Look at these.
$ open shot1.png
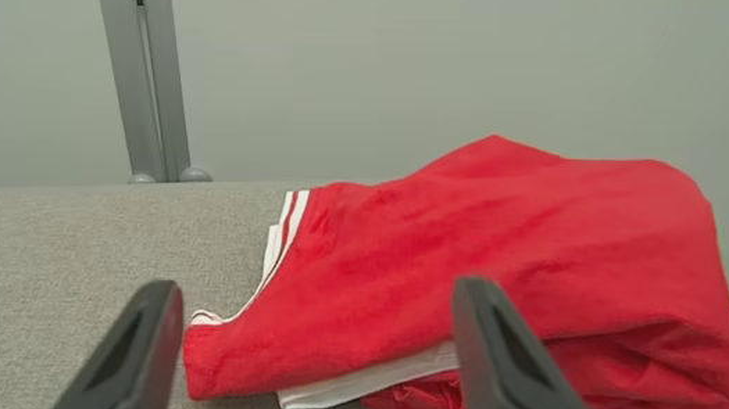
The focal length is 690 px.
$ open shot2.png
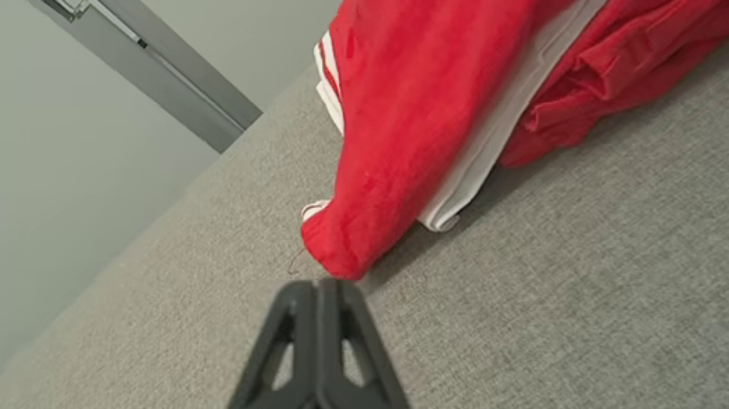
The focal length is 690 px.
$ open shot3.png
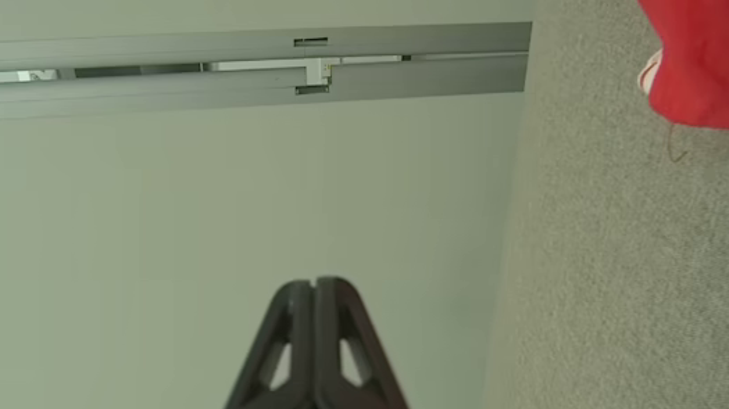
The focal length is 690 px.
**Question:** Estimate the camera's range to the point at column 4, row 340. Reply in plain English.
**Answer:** 0.552 meters from the camera.

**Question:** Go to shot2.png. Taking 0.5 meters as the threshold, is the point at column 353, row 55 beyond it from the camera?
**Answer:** no

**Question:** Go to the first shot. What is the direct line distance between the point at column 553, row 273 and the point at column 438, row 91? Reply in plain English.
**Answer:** That's roughly 0.548 meters.

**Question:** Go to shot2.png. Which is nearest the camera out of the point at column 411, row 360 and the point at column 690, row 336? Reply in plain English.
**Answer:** The point at column 690, row 336, by the look of it.

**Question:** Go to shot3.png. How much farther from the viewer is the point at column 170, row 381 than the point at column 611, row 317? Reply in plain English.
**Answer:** 0.323 meters, approximately.

